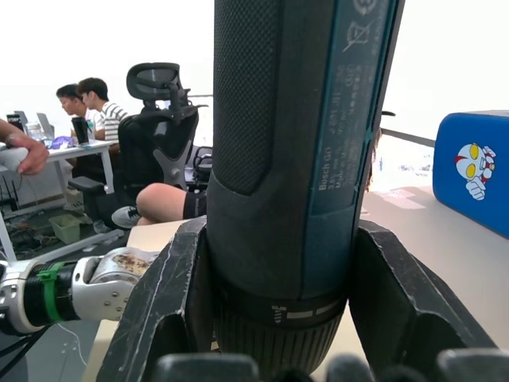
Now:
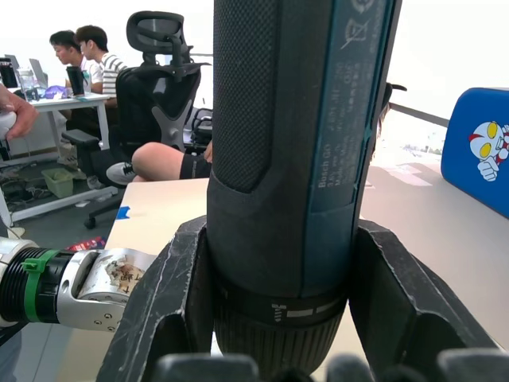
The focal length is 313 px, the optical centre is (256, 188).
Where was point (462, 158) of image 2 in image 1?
[451, 179]
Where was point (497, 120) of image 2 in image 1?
[477, 142]
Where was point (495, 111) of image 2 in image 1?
[474, 133]
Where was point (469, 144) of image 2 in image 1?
[455, 165]
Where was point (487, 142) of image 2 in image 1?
[471, 162]
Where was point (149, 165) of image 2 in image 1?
[153, 205]
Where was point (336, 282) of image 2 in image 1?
on the gripper
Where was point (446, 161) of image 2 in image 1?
[437, 183]
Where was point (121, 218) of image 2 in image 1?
hidden
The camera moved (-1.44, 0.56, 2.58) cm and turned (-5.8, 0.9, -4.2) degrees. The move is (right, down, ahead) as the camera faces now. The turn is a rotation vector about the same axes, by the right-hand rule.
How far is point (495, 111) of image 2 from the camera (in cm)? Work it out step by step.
Same point in image 1: (474, 133)
Lens distortion: small
Without the rotation = (474, 133) rotated by (5.8, -0.9, 4.2) degrees = (476, 117)
Parallax in x = 476 - 495 = -19 px
Pixels from centre = 476 - 256 = 220 px
Depth = (focal length * move right - pixels from centre * move ahead) / parallax = (313 * (-1.44) - 220 * 2.58) / (-19) = (-450.72 - 567.6) / (-19) = -1018.32 / (-19) = 53.6 cm
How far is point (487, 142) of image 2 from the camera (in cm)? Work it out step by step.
Same point in image 1: (471, 162)
Lens distortion: small
Without the rotation = (471, 162) rotated by (5.8, -0.9, 4.2) degrees = (469, 146)
Parallax in x = 469 - 487 = -18 px
Pixels from centre = 469 - 256 = 213 px
Depth = (focal length * move right - pixels from centre * move ahead) / parallax = (313 * (-1.44) - 213 * 2.58) / (-18) = (-450.72 - 549.54) / (-18) = -1000.26 / (-18) = 55.6 cm
